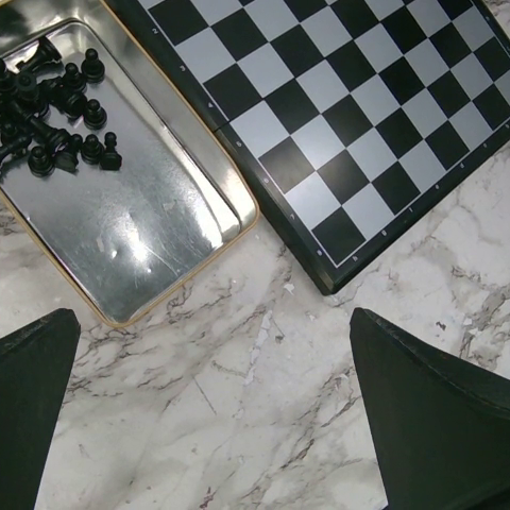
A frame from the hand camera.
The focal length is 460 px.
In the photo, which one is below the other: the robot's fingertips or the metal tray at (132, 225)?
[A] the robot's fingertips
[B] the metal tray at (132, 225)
A
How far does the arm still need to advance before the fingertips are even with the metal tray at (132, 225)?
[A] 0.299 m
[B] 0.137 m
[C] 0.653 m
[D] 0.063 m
B
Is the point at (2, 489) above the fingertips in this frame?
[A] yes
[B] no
B
